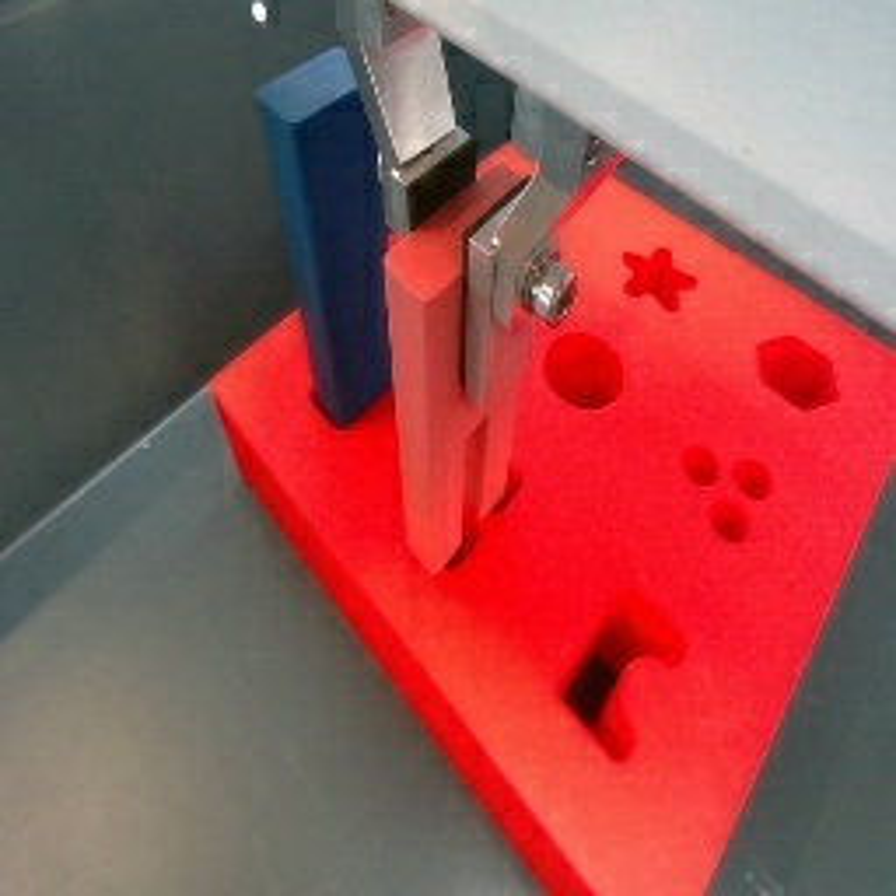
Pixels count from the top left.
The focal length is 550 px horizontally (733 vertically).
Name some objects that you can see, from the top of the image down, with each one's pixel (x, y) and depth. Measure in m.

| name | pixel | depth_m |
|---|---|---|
| blue block | [323, 152] | 0.161 |
| red board with holes | [614, 659] | 0.219 |

